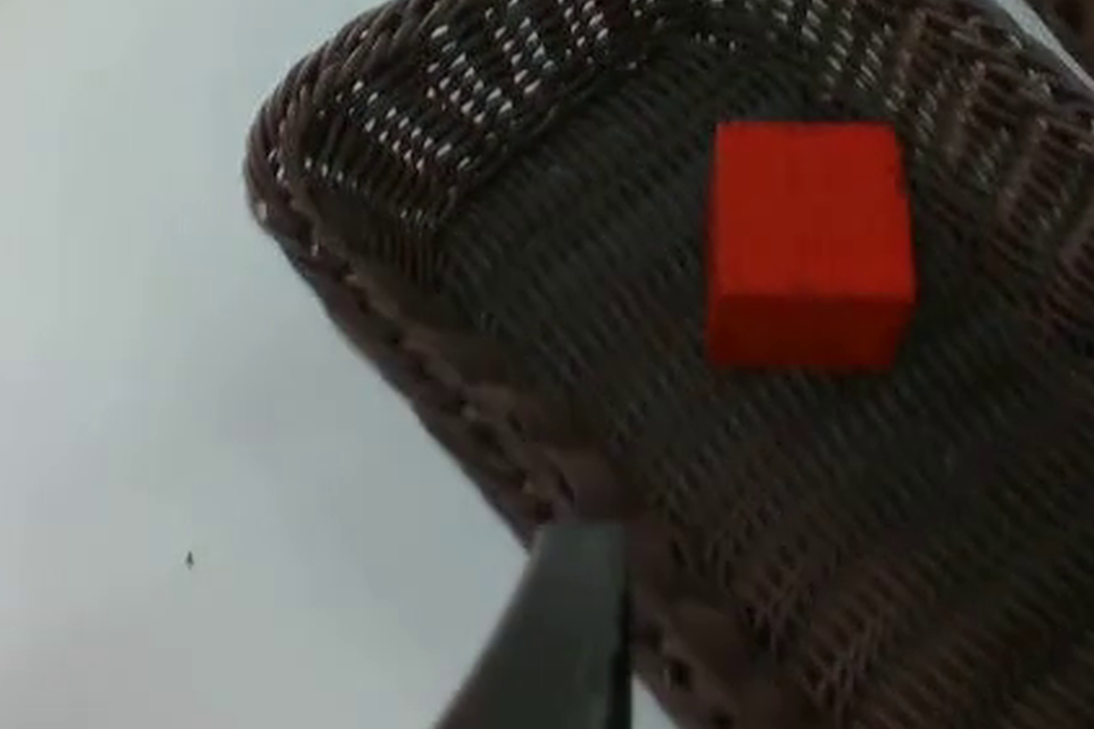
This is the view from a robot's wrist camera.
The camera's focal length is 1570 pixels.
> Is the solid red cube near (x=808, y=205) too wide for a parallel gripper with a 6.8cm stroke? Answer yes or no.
no
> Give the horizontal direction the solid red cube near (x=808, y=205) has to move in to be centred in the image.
left
